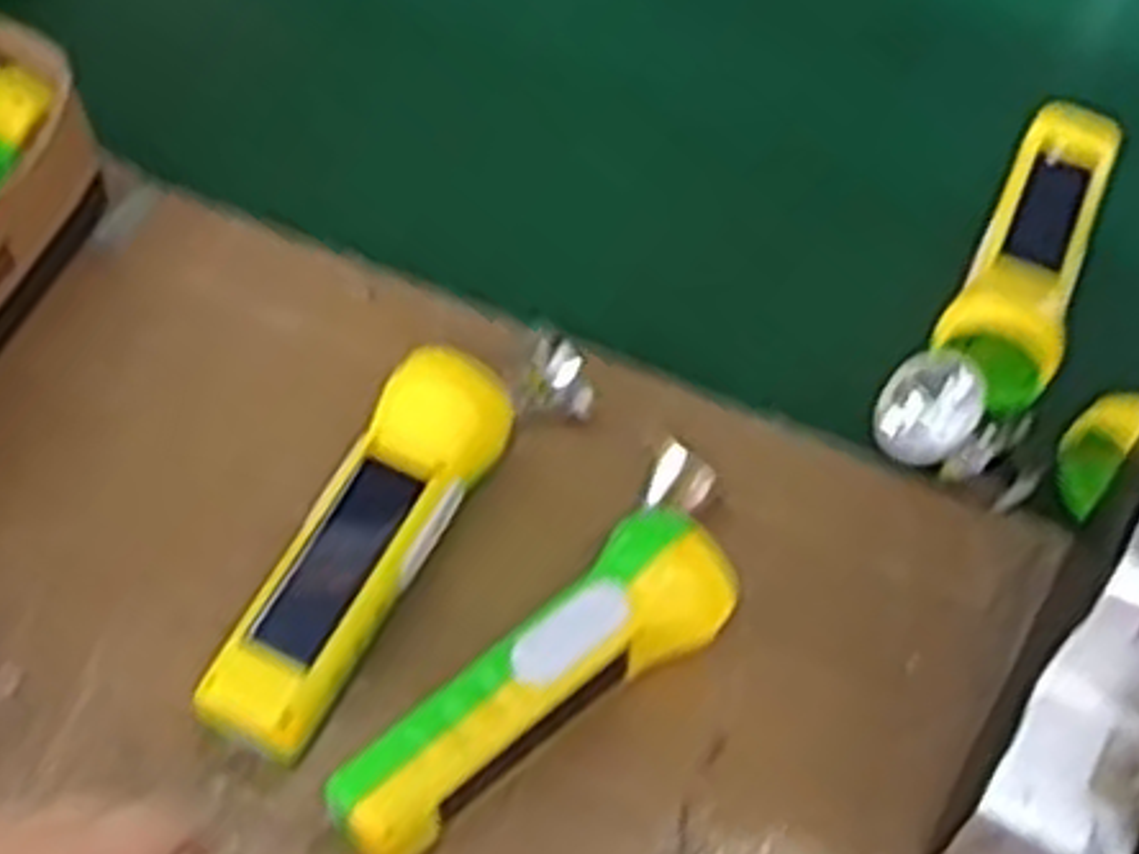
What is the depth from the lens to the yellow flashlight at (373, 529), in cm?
57.7
